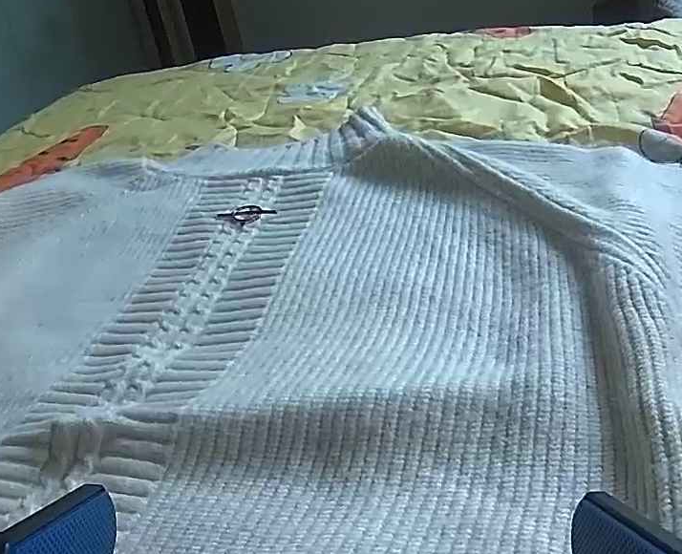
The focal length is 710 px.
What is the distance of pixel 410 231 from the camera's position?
357mm

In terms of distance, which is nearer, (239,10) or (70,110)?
(70,110)

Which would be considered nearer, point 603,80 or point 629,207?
point 629,207

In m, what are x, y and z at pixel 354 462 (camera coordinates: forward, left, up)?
(0.234, -0.005, -0.062)

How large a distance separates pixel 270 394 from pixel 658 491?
5.53 inches

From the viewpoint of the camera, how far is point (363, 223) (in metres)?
0.374

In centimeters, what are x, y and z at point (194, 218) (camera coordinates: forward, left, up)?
(42.0, 8.8, 3.6)

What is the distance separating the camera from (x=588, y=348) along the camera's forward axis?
25.2cm

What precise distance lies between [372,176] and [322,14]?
1201 millimetres

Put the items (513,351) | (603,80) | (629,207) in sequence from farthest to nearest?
1. (603,80)
2. (629,207)
3. (513,351)

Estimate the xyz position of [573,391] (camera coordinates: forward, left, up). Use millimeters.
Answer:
(234, -80, -39)

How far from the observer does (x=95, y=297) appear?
0.362 m

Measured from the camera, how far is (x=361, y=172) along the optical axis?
0.436m

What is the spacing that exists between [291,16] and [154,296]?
51.53 inches

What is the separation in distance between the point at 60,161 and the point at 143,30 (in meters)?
1.114

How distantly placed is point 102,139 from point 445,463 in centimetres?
53.8

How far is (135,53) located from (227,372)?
1.488 meters

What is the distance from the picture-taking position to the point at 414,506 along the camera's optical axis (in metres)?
0.214

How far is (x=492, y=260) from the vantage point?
0.316m

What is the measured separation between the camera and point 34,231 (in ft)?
1.451

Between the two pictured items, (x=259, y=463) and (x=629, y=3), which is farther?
(x=629, y=3)

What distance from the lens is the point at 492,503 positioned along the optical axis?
0.206 meters

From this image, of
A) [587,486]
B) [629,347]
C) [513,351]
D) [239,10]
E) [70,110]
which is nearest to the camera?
[587,486]
